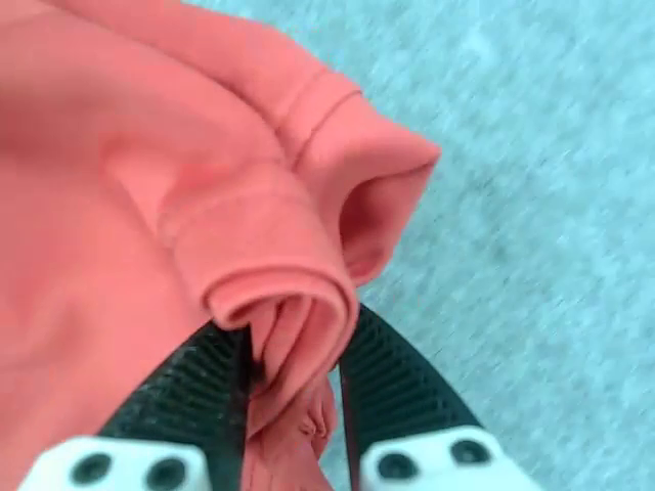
* **camera range to point 29,405:** 6.0 inches
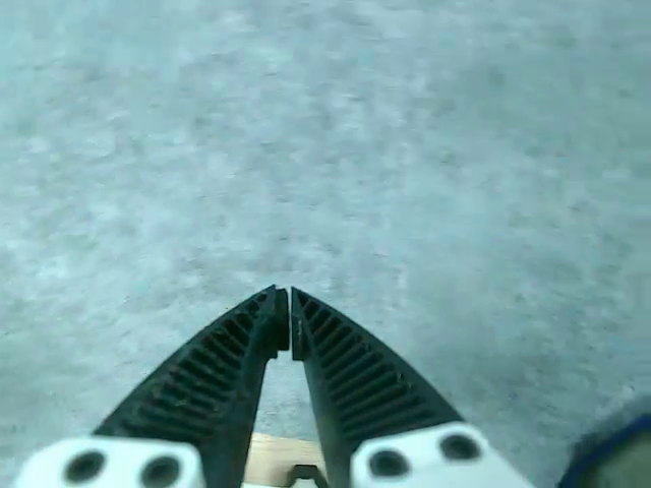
* **camera range to point 168,288:** 10.1 inches
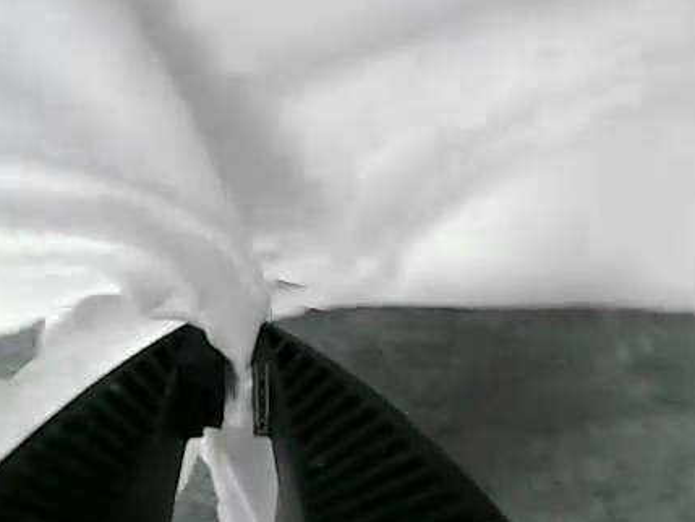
* **camera range to point 520,226:** 9.1 inches
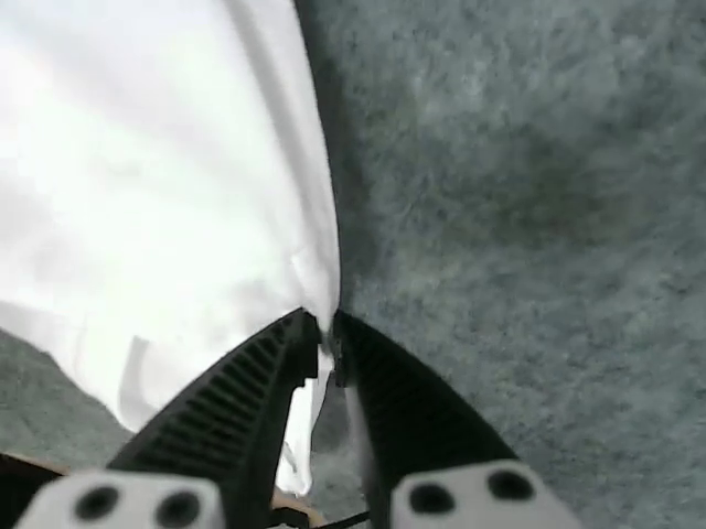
* **camera range to point 468,76:** 4.5 inches
